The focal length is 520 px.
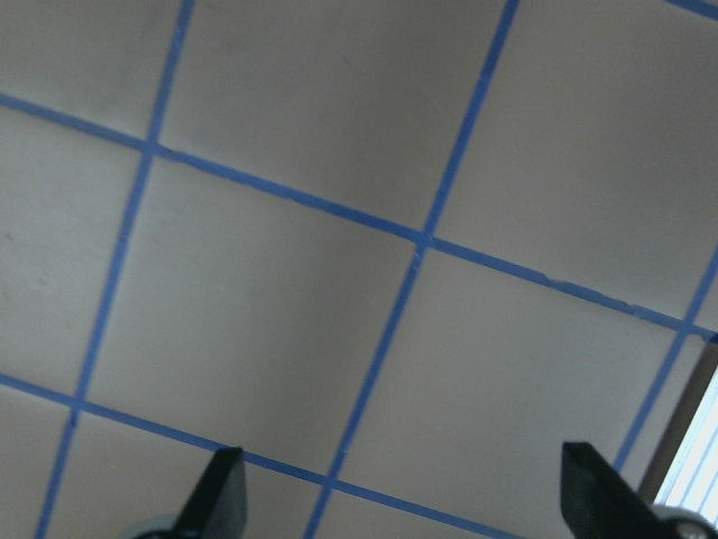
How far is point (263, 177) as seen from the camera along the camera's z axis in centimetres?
42.0

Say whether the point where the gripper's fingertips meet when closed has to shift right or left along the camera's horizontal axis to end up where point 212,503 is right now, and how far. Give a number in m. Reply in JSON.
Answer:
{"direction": "left", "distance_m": 0.045}

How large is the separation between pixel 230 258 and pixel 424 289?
0.163m

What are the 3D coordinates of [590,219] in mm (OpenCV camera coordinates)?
(186, -40, 422)

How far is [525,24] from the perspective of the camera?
1.291ft

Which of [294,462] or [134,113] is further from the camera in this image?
[294,462]

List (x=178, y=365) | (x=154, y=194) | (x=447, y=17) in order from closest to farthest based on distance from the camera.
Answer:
(x=447, y=17), (x=154, y=194), (x=178, y=365)

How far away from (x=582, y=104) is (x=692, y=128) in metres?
0.090

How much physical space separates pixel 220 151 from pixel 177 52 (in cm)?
8.0

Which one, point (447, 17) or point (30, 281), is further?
point (30, 281)

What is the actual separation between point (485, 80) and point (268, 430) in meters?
0.345

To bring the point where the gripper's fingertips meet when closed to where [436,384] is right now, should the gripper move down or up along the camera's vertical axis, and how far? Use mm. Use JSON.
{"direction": "down", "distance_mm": 42}

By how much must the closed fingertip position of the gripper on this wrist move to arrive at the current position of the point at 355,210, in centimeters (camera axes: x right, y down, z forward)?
(-1.7, -10.6, 26.4)

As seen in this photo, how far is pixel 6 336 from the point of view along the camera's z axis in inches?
17.75

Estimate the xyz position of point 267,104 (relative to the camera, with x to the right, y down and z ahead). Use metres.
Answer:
(-0.073, -0.129, 0.408)

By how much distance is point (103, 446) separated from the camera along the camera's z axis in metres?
0.470

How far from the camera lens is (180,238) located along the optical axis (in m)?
0.431

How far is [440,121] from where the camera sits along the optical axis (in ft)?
1.341

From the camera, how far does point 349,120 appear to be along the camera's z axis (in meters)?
0.410

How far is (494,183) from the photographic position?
417 mm

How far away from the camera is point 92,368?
0.455 metres

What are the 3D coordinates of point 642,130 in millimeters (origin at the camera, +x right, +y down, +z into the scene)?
(220, -109, 408)

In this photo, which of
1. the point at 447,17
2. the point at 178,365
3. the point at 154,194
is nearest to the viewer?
the point at 447,17

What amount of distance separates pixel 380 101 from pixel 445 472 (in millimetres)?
325

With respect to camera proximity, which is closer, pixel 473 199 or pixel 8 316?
pixel 473 199

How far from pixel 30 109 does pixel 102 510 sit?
1.178 ft

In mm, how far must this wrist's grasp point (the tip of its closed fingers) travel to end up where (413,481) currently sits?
341
